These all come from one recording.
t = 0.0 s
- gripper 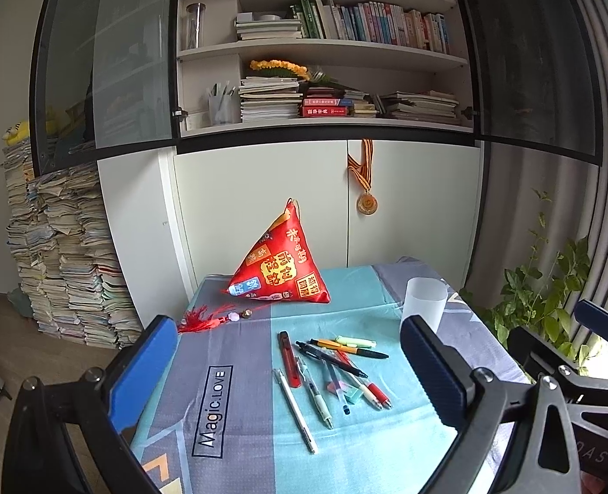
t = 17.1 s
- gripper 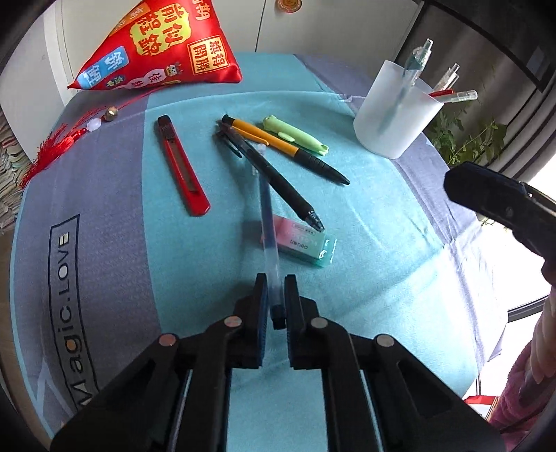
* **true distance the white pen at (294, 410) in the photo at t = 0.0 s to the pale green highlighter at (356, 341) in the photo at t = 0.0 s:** 161 millimeters
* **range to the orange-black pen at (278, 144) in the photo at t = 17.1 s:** 175 millimeters
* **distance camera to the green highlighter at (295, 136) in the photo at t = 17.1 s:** 181 millimeters
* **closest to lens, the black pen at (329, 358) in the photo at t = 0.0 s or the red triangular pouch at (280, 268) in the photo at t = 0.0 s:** The black pen
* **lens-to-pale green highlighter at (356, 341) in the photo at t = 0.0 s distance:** 416 millimeters
